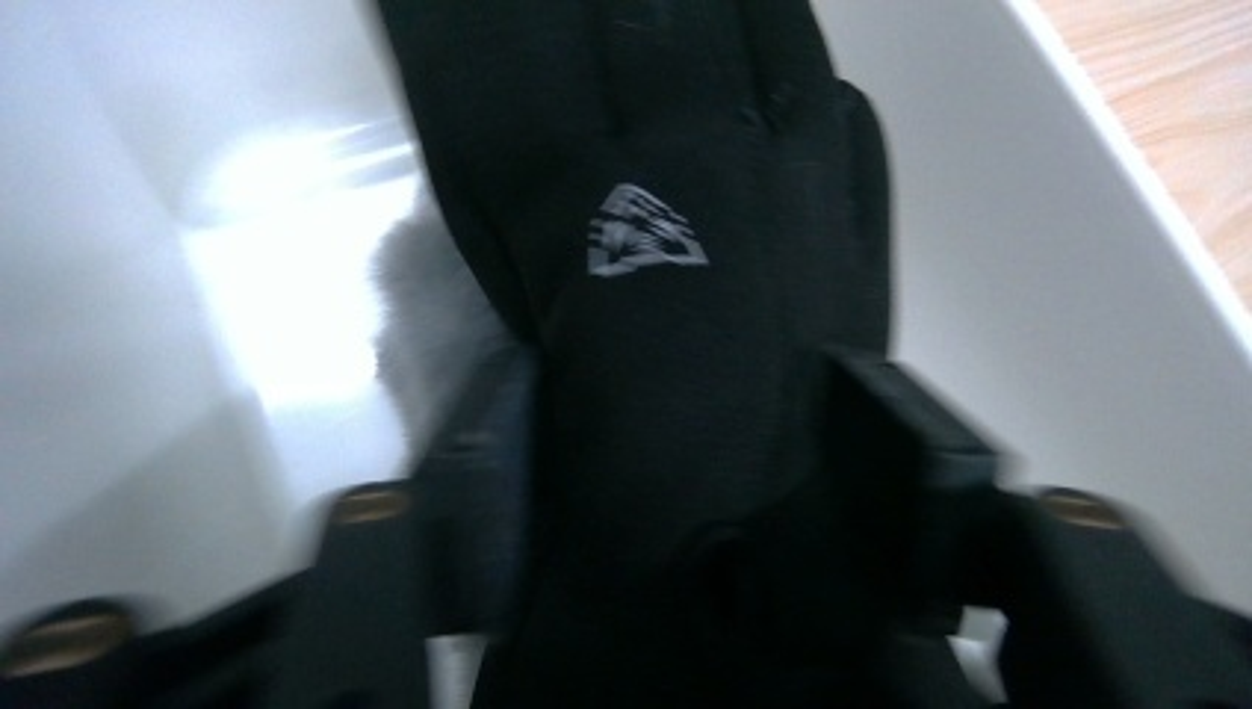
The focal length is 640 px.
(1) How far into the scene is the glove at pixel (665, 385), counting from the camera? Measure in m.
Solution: The camera is 0.094 meters from the glove at pixel (665, 385).
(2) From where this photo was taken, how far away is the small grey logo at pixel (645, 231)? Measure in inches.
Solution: That's 4.1 inches.
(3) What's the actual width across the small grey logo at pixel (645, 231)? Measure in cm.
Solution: Looks like 1.7 centimeters.
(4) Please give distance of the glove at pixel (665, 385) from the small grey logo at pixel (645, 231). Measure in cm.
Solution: I'd say 2.7 centimeters.
